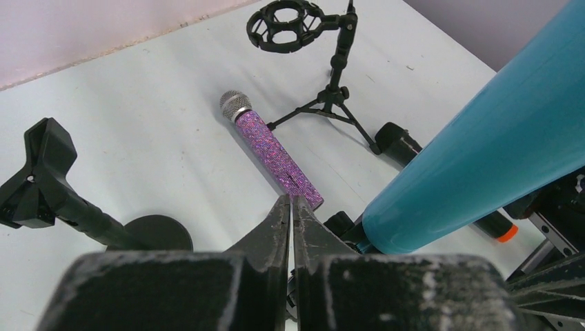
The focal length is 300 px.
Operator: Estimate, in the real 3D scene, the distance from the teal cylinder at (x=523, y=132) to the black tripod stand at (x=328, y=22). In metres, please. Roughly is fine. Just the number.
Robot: 0.33
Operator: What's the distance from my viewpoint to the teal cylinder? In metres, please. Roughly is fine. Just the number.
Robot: 0.08
